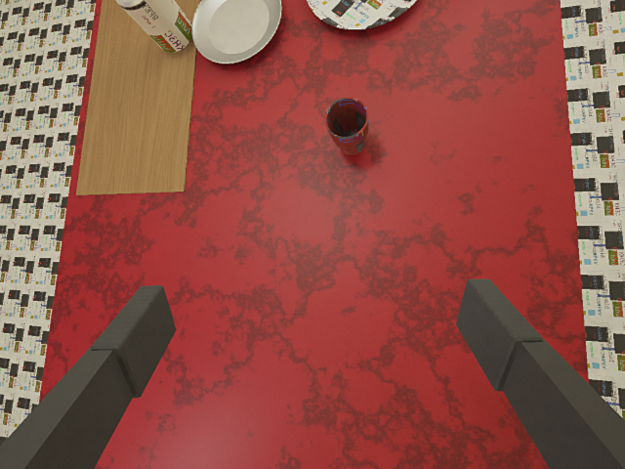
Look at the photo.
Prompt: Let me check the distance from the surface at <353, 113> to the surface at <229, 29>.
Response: 12.1 inches

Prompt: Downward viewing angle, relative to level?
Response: 75 deg

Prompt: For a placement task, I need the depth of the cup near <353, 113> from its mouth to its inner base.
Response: 2.8 inches

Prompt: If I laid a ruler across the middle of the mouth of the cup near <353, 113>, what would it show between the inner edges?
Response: 2.1 inches

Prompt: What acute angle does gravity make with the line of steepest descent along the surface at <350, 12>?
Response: 90 deg

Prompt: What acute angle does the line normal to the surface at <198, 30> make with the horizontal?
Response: 64 deg

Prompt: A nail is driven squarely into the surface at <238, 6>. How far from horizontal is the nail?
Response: 90 deg

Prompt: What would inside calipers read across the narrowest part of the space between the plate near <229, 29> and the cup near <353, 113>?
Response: 8.0 inches

